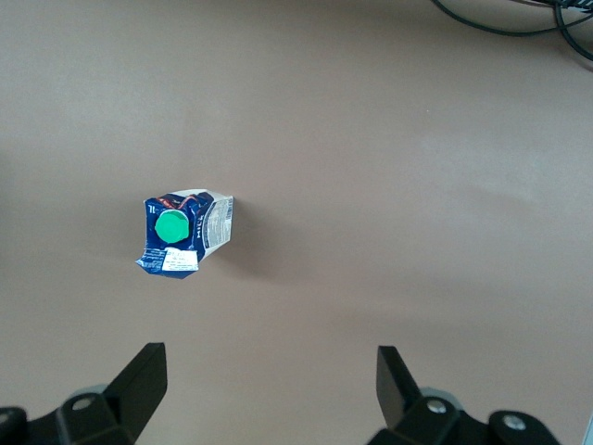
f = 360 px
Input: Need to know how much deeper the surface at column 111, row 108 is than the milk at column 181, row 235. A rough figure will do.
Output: 17 centimetres.
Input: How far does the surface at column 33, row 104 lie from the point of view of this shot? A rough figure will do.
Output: 53 centimetres.
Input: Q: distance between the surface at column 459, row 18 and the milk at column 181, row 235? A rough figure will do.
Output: 50 centimetres.
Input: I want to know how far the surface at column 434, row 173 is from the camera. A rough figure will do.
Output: 55 centimetres.
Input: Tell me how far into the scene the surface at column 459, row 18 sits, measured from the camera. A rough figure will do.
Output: 52 centimetres.
